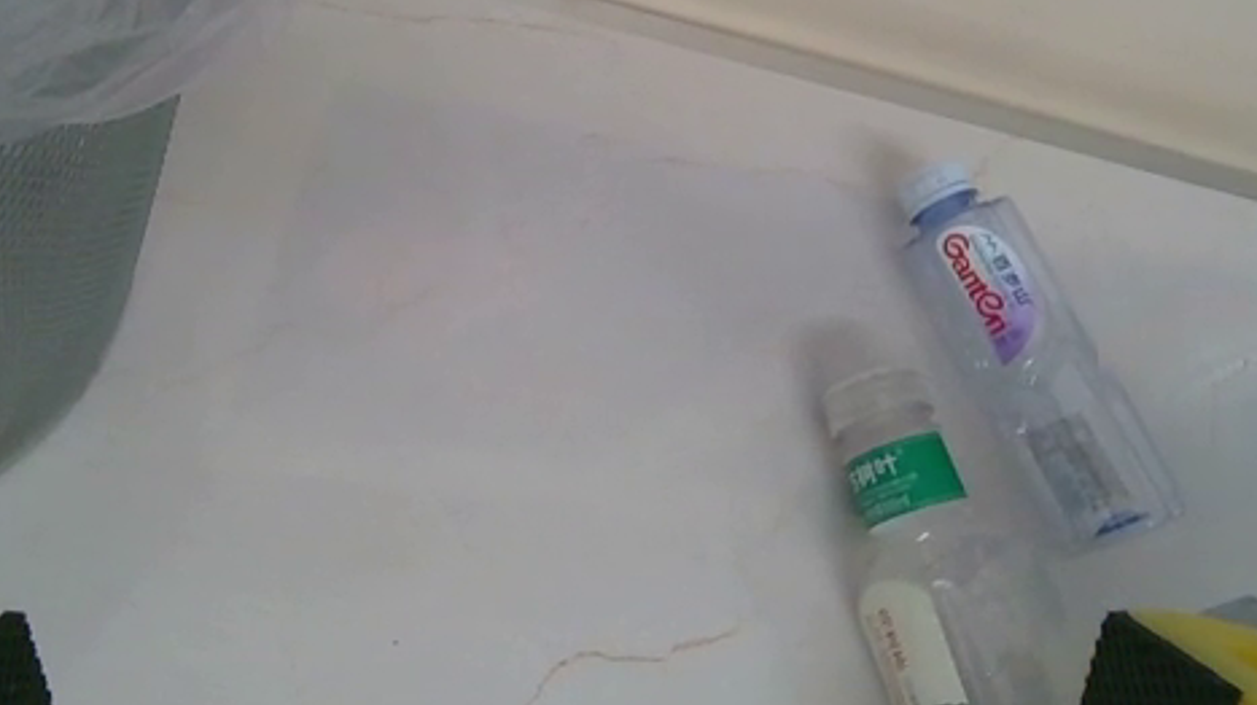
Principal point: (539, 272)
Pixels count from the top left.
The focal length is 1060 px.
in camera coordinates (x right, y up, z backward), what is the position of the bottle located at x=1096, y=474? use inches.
[9.1, -3.3, -17.2]
